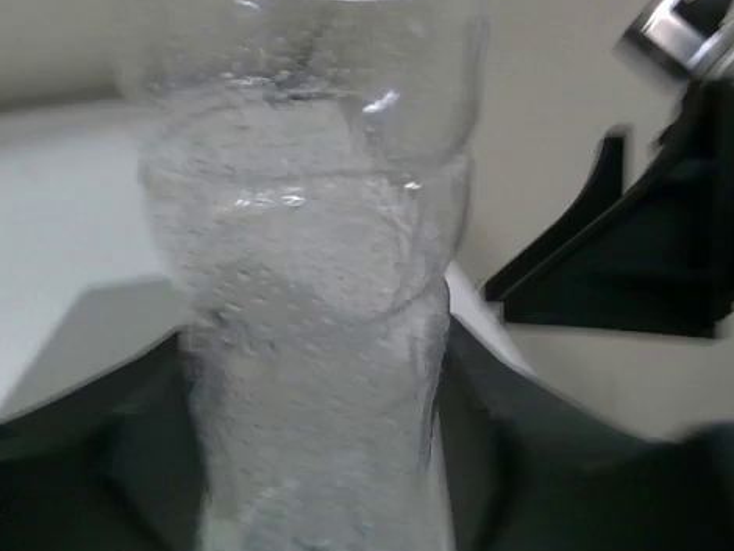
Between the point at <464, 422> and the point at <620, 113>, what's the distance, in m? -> approximately 0.665 metres
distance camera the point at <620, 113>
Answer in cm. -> approximately 67.7 centimetres
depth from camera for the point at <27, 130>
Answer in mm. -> approximately 587 millimetres
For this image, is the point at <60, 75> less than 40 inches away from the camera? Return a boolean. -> true
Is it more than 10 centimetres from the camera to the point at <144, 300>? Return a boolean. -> true
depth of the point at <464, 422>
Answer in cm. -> approximately 10.2 centimetres
